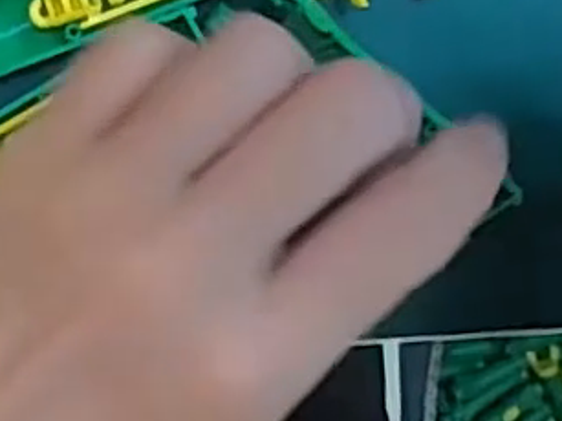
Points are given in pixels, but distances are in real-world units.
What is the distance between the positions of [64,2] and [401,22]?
79mm

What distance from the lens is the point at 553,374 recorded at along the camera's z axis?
38.80 inches

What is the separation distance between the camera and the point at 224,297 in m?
0.170

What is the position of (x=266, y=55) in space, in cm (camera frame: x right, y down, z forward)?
(-0.3, -2.6, 17.7)

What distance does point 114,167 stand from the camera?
0.578 feet

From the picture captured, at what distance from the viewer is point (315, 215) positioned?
0.181 m

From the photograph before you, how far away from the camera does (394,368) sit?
54.6cm

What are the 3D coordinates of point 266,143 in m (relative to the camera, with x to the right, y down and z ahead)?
(-0.003, -0.011, 0.175)

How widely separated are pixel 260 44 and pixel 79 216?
4.2 centimetres

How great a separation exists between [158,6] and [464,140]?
70 mm

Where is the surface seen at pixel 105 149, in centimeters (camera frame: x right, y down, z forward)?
(-3.0, -1.0, 17.7)

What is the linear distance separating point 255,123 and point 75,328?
0.151 feet

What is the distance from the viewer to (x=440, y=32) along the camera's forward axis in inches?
9.88

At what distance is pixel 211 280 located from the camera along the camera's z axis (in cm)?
17.0

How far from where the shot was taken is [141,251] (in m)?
0.172

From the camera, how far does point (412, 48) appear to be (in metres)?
0.249

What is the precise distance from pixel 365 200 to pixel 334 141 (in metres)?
0.014
